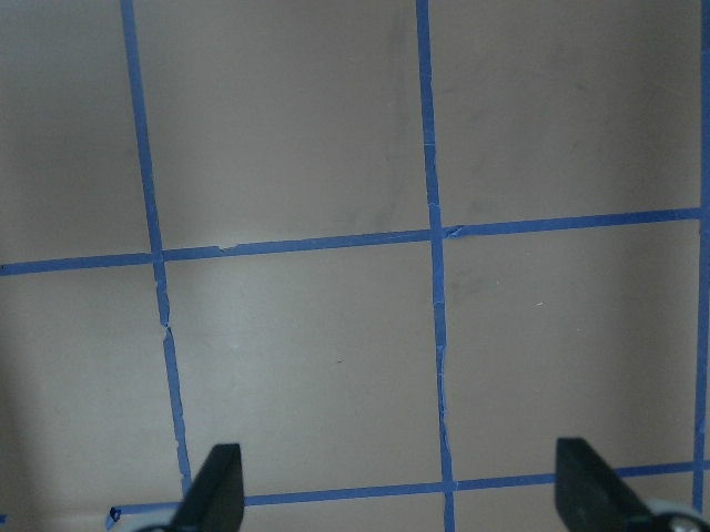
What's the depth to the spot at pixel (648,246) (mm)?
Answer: 453 millimeters
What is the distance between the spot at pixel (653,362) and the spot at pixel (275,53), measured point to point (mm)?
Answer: 432 millimeters
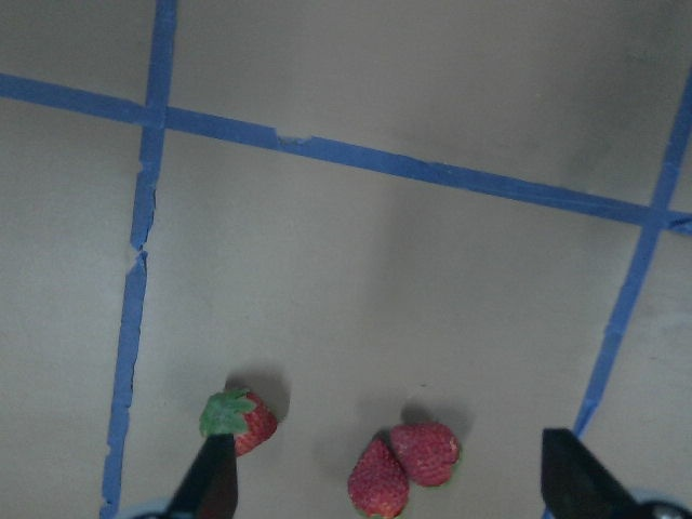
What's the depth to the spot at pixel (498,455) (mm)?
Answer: 278 millimeters
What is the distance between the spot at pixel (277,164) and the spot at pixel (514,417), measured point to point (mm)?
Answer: 183 millimeters
